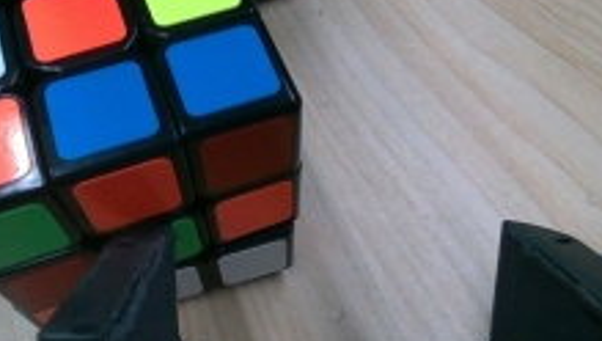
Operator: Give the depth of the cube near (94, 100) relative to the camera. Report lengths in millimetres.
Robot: Around 75 millimetres.
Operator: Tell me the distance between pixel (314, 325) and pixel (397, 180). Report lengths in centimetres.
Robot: Around 4.5 centimetres, point to point.
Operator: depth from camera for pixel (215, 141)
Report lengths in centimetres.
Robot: 7.6 centimetres, roughly.
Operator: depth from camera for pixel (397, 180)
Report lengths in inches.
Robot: Depth: 6.1 inches.
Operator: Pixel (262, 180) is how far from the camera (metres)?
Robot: 0.102 metres from the camera.
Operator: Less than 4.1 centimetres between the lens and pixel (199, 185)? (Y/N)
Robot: N.
